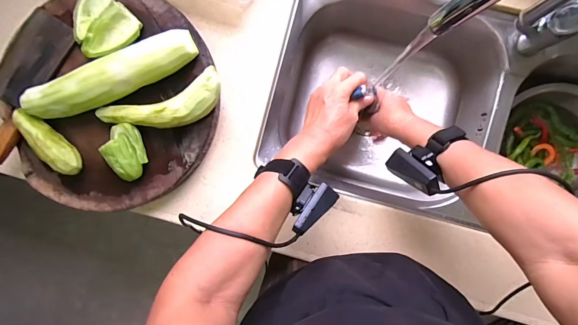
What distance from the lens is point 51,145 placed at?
489 millimetres

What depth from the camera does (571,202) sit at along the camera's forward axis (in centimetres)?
27.6

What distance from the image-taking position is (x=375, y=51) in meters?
0.713

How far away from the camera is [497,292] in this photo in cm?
51.8

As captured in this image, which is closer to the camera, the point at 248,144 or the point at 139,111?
the point at 139,111

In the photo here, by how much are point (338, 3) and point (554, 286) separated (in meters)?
0.522

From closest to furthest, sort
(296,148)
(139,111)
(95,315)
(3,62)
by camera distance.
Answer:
(296,148) → (139,111) → (3,62) → (95,315)

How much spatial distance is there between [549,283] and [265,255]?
26.1 cm

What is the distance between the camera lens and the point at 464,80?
663 mm

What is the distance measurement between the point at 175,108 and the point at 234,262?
26.0 centimetres

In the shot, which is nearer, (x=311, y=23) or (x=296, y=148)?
(x=296, y=148)

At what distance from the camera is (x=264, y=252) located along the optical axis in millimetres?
351

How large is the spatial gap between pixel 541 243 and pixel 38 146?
65.7 centimetres

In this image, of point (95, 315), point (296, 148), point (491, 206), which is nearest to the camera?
point (491, 206)

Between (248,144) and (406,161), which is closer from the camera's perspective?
(406,161)

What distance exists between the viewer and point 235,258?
1.081 feet

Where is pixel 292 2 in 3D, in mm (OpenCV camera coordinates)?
(5, -279, 553)

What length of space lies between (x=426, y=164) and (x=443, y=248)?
225 millimetres

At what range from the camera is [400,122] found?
45.4cm

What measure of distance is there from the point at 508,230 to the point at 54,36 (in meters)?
0.704

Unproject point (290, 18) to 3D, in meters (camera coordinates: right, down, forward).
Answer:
(0.003, -0.254, 0.557)

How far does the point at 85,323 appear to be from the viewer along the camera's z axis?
1.410 metres

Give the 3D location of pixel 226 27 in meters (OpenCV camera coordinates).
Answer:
(-0.110, -0.239, 0.559)
